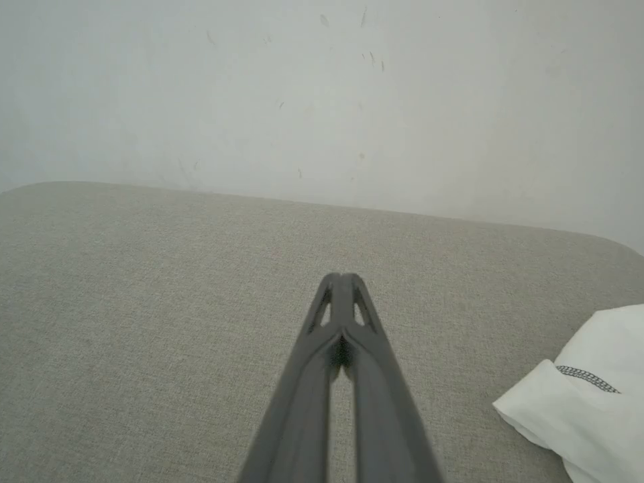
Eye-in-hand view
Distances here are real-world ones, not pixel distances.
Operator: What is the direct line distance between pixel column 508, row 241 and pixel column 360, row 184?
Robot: ~0.313 m
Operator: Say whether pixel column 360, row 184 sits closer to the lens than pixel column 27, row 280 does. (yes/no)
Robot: No
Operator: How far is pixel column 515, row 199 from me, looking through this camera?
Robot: About 0.597 m from the camera.
